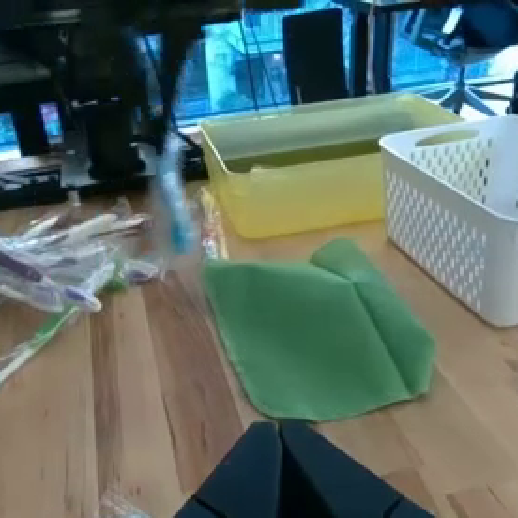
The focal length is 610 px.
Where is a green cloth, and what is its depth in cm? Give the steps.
Location: (331, 348)
Edge pixels: (226, 348), (413, 316)
Apparent size = sqrt((413 - 226)^2 + (348 - 316)^2) = 190 px
Actual size ≈ 12.6 cm
Depth = focal length * actual size / apparent size = 610 * 12.6 / 190 = 40.5 cm
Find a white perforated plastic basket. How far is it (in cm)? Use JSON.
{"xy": [475, 175], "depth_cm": 55.1}
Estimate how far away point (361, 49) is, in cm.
273.9
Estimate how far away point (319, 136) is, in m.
0.690
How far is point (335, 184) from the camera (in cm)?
54.4
